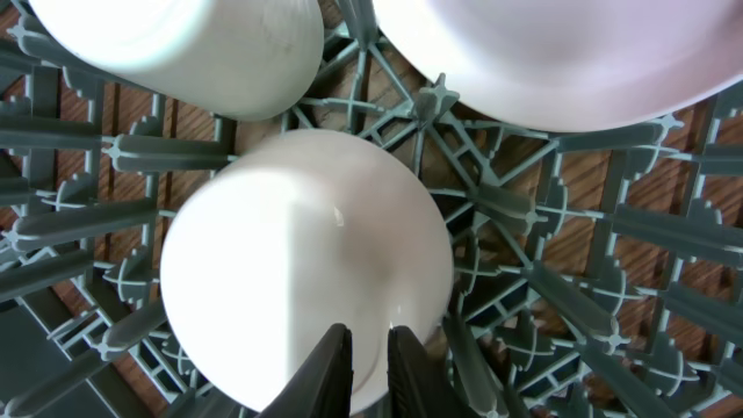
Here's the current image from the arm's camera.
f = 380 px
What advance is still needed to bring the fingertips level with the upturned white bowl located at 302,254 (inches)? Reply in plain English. The remaining forward travel before the fingers are even with the upturned white bowl located at 302,254 is 0.9 inches.
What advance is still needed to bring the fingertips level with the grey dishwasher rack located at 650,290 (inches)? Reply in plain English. The remaining forward travel before the fingers are even with the grey dishwasher rack located at 650,290 is 3.9 inches.
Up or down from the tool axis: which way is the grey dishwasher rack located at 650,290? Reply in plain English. In the gripper's own frame, the vertical direction toward the grey dishwasher rack located at 650,290 is down.
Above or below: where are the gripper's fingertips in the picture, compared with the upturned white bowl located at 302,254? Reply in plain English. In the picture, the gripper's fingertips are below the upturned white bowl located at 302,254.
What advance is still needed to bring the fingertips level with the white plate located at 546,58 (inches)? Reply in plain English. The remaining forward travel before the fingers are even with the white plate located at 546,58 is 5.2 inches.
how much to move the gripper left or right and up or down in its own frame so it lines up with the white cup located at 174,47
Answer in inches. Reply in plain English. To line the gripper up with the white cup located at 174,47 in its own frame, it should move 2.1 inches left and 2.7 inches up.
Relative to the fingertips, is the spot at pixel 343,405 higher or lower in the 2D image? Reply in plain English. In the 2D image, the spot at pixel 343,405 appears lower than the fingertips.
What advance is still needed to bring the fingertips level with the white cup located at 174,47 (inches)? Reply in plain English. The remaining forward travel before the fingers are even with the white cup located at 174,47 is 1.5 inches.
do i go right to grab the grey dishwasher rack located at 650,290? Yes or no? yes
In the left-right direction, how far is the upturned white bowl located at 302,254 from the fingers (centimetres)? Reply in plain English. For the fingers to line up with the upturned white bowl located at 302,254, the hand should shift 1.9 centimetres left.
